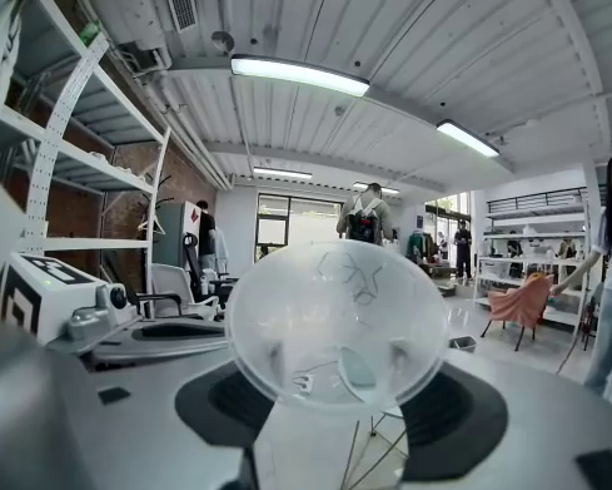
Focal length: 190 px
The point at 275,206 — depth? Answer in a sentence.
That's 5.58 meters.
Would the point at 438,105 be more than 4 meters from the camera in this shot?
no
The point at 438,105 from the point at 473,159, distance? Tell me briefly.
1.75 meters or so.
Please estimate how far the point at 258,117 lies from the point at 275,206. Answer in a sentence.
My estimate is 3.13 meters.
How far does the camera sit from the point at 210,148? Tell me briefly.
About 3.28 meters.
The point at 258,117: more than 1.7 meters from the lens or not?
yes
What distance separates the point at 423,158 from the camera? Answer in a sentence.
I'd say 3.07 meters.
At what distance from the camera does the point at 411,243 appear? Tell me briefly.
Looks like 5.75 meters.
